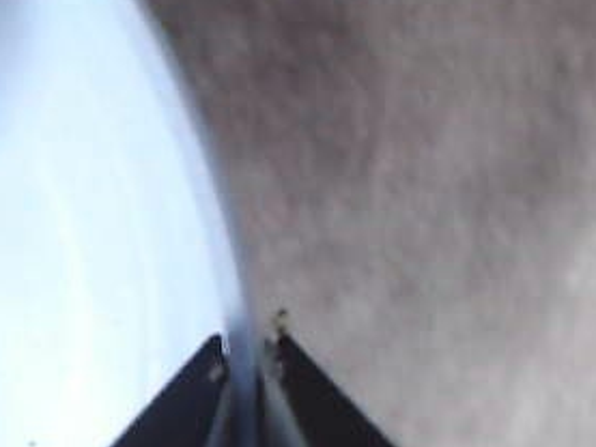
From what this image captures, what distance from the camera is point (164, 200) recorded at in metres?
0.15

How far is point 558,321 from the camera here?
19.5cm

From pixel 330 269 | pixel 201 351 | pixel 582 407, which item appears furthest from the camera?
pixel 330 269

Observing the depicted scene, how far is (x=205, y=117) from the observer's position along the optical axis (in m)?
0.23

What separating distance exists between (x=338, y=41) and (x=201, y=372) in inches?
4.36

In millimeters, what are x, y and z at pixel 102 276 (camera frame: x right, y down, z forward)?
(-33, 9, 162)

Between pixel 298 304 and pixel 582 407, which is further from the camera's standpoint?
pixel 298 304

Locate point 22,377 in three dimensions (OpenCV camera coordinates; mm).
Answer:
(-49, 27, 171)

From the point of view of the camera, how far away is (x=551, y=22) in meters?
0.19

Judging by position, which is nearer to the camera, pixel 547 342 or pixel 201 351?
pixel 201 351

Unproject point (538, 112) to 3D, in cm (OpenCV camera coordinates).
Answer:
(4.7, -2.2, 19.2)

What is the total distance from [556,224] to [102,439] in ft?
0.31

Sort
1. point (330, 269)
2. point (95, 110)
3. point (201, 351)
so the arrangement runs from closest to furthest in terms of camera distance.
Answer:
1. point (201, 351)
2. point (95, 110)
3. point (330, 269)

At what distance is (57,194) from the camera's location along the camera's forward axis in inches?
6.37

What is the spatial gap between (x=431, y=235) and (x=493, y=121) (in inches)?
1.06

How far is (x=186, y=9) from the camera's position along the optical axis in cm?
22.5

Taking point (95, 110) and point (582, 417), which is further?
point (582, 417)

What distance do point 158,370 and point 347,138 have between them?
7.5 cm

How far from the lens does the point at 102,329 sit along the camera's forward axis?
6.43 inches

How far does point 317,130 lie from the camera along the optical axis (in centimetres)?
21.3

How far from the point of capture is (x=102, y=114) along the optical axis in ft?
0.51

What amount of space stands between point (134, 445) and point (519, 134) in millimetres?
121

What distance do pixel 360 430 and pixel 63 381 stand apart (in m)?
0.08
